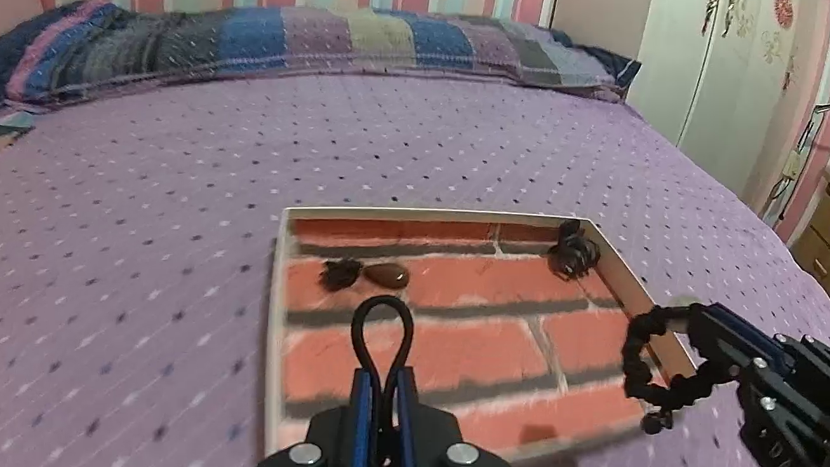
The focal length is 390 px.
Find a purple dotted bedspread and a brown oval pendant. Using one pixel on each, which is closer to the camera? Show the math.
Purple dotted bedspread: pixel (67, 336), depth ≈ 24.8 cm
Brown oval pendant: pixel (392, 276), depth ≈ 33.0 cm
Compare the depths: 24.8 < 33.0
Answer: purple dotted bedspread
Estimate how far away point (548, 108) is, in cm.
84.3
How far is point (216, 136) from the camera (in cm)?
53.9
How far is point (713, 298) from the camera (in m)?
0.369
